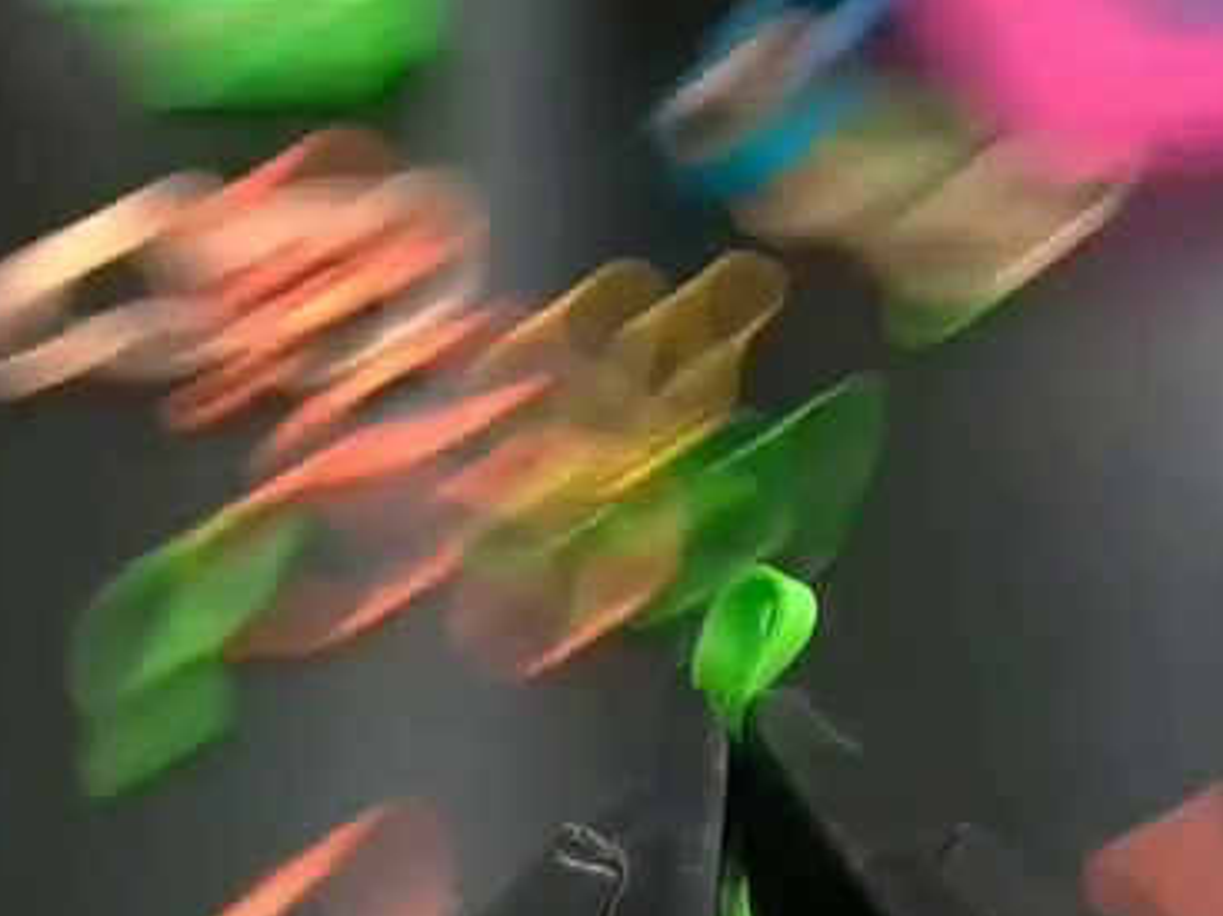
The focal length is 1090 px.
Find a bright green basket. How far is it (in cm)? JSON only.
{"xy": [231, 38], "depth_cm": 38.9}
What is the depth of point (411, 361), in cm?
35.4
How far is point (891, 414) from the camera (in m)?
0.358
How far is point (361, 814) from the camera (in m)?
0.293
